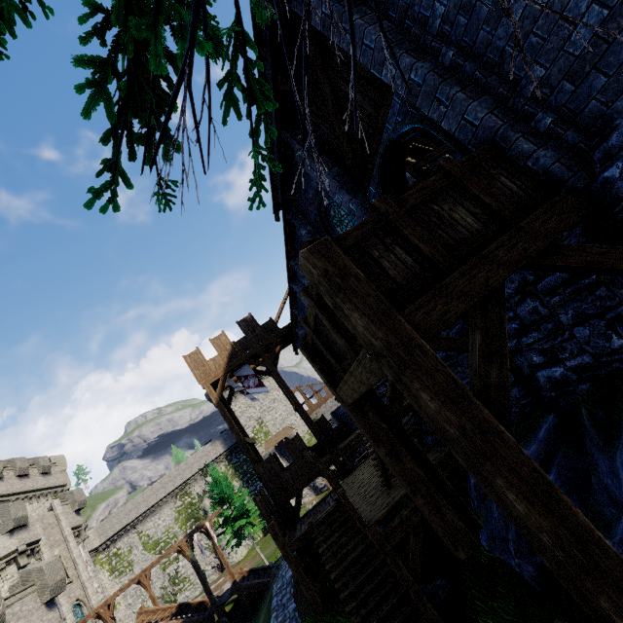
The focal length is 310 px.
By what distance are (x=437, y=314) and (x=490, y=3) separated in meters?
3.60

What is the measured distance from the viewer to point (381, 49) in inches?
171

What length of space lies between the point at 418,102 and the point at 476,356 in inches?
144

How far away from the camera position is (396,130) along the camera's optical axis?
514 cm

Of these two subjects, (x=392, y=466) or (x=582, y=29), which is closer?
(x=582, y=29)

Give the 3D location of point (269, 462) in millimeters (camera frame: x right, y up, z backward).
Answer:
(-2385, -8527, -17547)

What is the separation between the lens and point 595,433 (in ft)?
13.2

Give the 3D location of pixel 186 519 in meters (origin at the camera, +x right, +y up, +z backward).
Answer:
(-19.05, -31.65, -47.44)

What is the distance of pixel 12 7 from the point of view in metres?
2.14

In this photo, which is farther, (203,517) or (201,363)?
(203,517)

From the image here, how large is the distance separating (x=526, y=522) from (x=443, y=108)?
4.55 meters

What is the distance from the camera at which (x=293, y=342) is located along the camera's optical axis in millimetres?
23438

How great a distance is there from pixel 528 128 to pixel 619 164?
1096mm

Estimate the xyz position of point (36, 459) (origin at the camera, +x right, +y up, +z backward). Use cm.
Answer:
(-2933, -1583, -3322)

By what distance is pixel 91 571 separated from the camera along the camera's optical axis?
2725 cm

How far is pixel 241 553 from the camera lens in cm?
4531

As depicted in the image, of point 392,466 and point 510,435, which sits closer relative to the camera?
point 510,435

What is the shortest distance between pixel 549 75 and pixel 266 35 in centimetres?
1184

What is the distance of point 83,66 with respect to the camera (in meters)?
1.69

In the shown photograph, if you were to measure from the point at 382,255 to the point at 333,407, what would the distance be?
52.4m

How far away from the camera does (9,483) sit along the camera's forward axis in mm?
29016

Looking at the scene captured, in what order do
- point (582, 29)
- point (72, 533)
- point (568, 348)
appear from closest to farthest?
1. point (582, 29)
2. point (568, 348)
3. point (72, 533)

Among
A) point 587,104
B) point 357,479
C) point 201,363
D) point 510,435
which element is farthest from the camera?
point 201,363
